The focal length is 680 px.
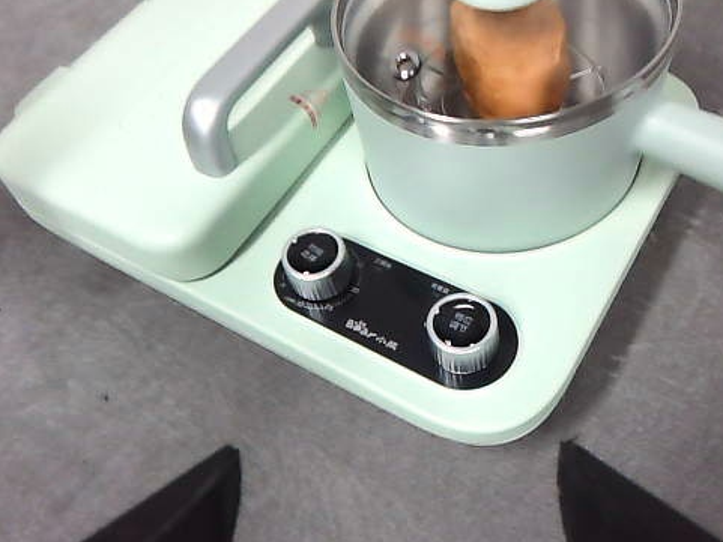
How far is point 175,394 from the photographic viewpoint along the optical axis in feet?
1.30

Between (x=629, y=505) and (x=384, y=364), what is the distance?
23.2cm

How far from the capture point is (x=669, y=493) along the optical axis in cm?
31.9

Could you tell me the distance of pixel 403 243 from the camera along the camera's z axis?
0.36 meters

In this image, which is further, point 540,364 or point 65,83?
point 65,83

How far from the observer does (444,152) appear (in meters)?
0.29

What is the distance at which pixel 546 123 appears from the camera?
10.83 inches

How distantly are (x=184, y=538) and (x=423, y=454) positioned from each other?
0.27m

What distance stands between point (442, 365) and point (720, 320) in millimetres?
169

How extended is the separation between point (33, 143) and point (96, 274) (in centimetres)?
9.3

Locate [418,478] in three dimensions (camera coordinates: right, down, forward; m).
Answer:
(0.029, 0.107, 0.344)

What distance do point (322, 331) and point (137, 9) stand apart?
0.28 m

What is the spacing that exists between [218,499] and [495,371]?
8.56 inches

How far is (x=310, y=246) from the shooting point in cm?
34.4

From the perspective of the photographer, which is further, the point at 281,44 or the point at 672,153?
the point at 281,44

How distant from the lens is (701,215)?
1.324 feet

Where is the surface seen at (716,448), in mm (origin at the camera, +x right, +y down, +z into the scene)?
(176, 88, 327)

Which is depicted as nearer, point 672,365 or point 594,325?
point 594,325

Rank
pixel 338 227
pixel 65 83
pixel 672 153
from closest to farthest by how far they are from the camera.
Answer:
pixel 672 153
pixel 338 227
pixel 65 83

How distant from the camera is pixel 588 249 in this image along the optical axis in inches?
13.36

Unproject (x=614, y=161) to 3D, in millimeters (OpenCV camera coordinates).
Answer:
(116, -50, 310)

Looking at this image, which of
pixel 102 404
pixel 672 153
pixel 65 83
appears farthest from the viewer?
pixel 65 83

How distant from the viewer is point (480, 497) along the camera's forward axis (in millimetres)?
333
